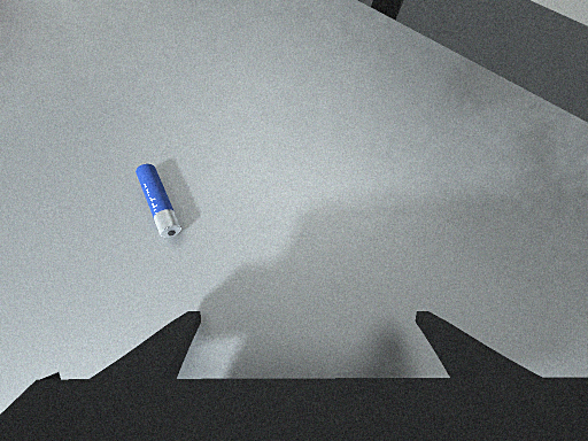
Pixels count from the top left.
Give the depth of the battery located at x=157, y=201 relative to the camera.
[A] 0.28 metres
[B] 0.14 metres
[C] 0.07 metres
B

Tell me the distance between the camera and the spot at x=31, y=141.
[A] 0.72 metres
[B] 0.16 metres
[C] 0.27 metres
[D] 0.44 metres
B

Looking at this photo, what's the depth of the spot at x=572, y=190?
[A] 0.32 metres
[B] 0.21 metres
B

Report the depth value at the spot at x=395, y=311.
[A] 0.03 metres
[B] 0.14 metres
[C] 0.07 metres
B

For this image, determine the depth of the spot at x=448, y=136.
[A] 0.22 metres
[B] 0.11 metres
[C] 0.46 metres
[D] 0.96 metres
A

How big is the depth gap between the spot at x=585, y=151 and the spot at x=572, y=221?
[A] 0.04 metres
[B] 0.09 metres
A

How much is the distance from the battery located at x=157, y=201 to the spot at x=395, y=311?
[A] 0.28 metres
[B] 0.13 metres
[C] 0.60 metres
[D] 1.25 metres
B

